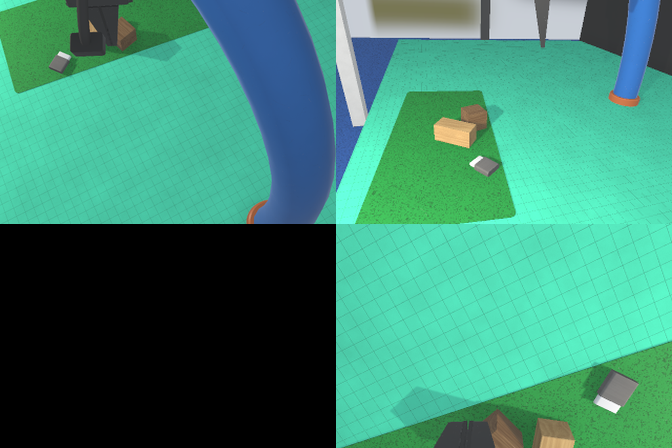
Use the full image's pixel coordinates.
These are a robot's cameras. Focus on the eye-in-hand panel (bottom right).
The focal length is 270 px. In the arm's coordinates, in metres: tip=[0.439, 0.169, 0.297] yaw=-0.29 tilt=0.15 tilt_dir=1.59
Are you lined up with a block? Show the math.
Block: at (505, 439)
Spot straight below the gripper: (491, 325)
Gap right in the picture ≈ 0.017 m
Gap up in the picture ≈ -0.117 m
Picture right, in the arm's axes = (cos(yaw), sin(yaw)) = (cos(-0.29), sin(-0.29)) = (0.958, -0.286)
Picture up, in the arm's axes = (-sin(yaw), cos(yaw)) = (0.286, 0.958)
Move = gap right × picture right + gap up × picture up = 0.017 × (0.958, -0.286) + (-0.117) × (0.286, 0.958) = (-0.017, -0.117) m
Target = tip + move = (0.439, 0.169) + (-0.017, -0.117) = (0.422, 0.052) m
Length of the move = √((-0.017)² + (-0.117)²) = 0.118 m
Lined up (within 0.02 m)? 0.118 ≥ 0.02, so no
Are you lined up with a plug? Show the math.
Plug: at (615, 391)
Spot straight below the gripper: (491, 325)
Gap right in the picture ≈ 0.142 m
Gap up in the picture ≈ -0.074 m
Picture right, in the arm's axes = (cos(yaw), sin(yaw)) = (cos(-0.29), sin(-0.29)) = (0.958, -0.286)
Picture up, in the arm's axes = (-sin(yaw), cos(yaw)) = (0.286, 0.958)
Move = gap right × picture right + gap up × picture up = 0.142 × (0.958, -0.286) + (-0.074) × (0.286, 0.958) = (0.115, -0.112) m
Target = tip + move = (0.439, 0.169) + (0.115, -0.112) = (0.554, 0.057) m
Length of the move = √(0.115² + (-0.112)²) = 0.161 m
Lined up (within 0.02 m)? 0.161 ≥ 0.02, so no
